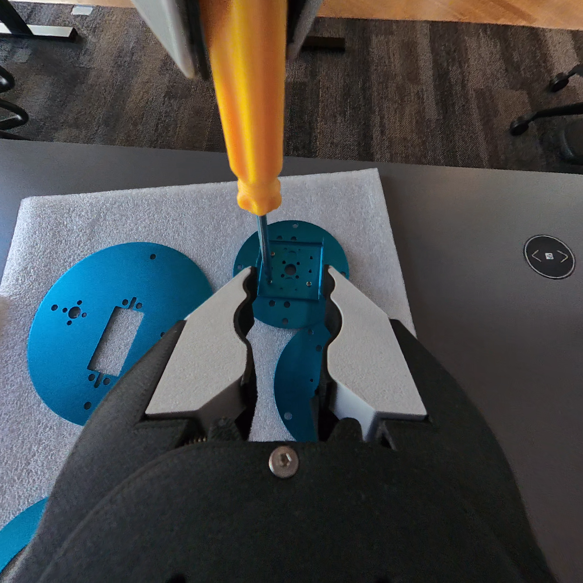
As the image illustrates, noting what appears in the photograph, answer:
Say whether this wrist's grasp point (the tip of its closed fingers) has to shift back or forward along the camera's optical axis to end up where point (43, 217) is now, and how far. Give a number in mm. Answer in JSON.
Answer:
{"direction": "forward", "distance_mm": 33}

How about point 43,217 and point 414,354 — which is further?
point 43,217

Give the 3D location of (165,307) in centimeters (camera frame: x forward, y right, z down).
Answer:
(16.4, -8.5, 1.0)

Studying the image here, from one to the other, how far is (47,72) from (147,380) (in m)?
1.998

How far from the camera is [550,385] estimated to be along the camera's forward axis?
5.98 inches

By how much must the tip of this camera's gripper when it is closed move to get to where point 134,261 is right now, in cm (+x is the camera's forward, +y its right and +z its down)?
(2.1, -11.1, -0.7)

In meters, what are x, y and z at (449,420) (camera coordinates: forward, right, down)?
(0.061, 0.039, 0.032)

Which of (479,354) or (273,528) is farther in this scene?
(479,354)

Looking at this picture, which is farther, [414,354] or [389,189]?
[389,189]

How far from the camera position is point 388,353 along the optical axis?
0.260ft

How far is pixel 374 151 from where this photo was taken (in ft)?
3.587

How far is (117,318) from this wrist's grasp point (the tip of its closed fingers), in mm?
120

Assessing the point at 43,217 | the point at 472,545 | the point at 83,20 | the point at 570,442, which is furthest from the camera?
the point at 83,20

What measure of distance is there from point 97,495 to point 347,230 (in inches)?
7.01

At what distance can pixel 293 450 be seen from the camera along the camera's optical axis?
52 mm

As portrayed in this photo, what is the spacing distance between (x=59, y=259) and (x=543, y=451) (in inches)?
13.23

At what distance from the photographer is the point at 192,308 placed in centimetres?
16.4

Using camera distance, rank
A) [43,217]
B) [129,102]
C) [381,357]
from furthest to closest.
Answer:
[129,102]
[43,217]
[381,357]

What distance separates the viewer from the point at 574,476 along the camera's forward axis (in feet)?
0.451

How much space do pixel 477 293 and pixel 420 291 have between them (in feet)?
0.129

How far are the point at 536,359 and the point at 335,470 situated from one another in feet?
0.600

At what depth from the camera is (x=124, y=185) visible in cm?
19.8

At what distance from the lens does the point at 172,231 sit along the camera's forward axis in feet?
0.601

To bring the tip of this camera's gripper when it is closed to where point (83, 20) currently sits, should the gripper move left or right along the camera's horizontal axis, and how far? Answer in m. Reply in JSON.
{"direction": "left", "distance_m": 1.142}

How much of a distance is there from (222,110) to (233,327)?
6.5 cm

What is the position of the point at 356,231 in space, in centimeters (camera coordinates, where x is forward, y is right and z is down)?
(18.2, 4.8, -4.5)

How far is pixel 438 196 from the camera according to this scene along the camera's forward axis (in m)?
0.193
